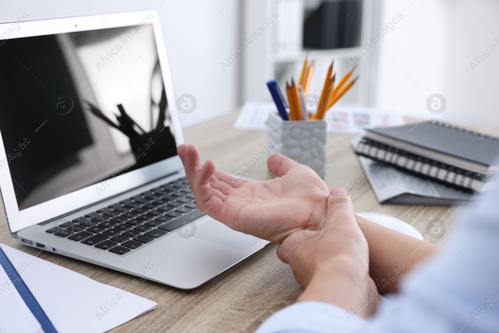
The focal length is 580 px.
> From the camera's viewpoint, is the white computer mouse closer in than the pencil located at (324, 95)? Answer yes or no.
yes
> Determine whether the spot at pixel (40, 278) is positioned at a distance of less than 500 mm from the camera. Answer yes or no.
no
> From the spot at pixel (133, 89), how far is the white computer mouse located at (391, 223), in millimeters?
415 mm
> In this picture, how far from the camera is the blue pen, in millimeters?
900 mm
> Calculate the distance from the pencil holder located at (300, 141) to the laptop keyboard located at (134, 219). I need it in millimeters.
303 mm
